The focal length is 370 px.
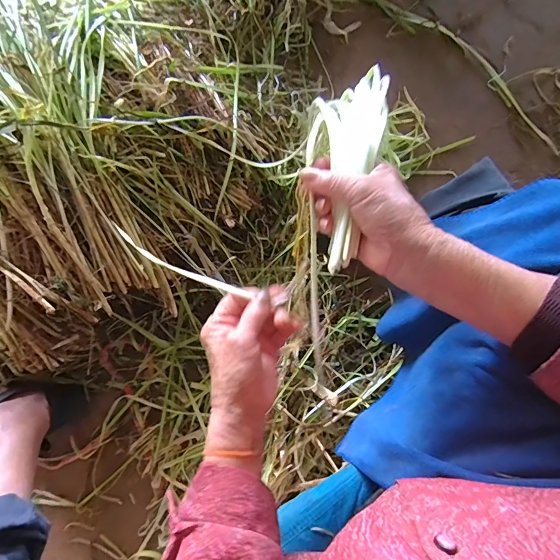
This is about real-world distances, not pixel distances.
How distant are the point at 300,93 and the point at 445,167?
11.72 inches

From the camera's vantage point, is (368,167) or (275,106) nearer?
(368,167)

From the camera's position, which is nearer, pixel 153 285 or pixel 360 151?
pixel 360 151

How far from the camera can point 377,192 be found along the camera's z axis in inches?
10.26

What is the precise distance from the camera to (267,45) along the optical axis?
69.3cm

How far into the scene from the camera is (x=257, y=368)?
11.92 inches

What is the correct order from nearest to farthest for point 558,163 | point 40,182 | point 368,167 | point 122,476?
1. point 368,167
2. point 40,182
3. point 122,476
4. point 558,163

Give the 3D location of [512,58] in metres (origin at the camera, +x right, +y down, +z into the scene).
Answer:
(0.458, -0.437, 0.728)

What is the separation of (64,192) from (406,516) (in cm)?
47.9

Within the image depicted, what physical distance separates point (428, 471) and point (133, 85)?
0.587 m

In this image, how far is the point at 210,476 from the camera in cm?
27.1

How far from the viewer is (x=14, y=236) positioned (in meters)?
0.438

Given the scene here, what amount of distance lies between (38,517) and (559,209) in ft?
1.894

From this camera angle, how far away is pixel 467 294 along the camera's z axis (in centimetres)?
25.5

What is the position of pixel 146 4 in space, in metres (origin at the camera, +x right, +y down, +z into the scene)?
(-0.233, -0.479, 0.643)

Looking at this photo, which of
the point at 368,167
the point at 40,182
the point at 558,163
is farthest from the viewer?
the point at 558,163

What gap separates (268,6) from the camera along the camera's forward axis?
2.265 feet

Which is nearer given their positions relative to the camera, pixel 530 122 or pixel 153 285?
pixel 153 285

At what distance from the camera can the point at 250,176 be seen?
61.7cm

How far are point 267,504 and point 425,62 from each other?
2.557 feet

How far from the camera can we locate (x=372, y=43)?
72.2 centimetres

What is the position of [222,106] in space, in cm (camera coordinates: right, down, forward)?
(-9.2, -27.9, 59.3)

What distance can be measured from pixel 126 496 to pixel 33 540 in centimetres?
20.0
